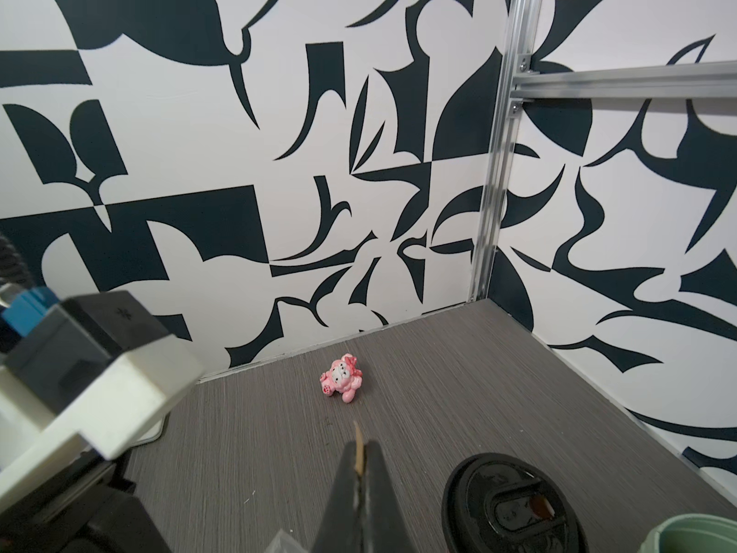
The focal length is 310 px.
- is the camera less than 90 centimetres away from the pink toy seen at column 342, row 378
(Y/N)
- Y
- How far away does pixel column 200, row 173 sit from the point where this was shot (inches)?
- 18.3 inches
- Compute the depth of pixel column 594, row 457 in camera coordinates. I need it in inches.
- 16.1 inches
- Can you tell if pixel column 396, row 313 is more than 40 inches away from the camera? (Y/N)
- N
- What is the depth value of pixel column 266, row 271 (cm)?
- 57.3 centimetres
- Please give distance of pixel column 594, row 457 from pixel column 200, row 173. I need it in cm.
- 66.5 centimetres
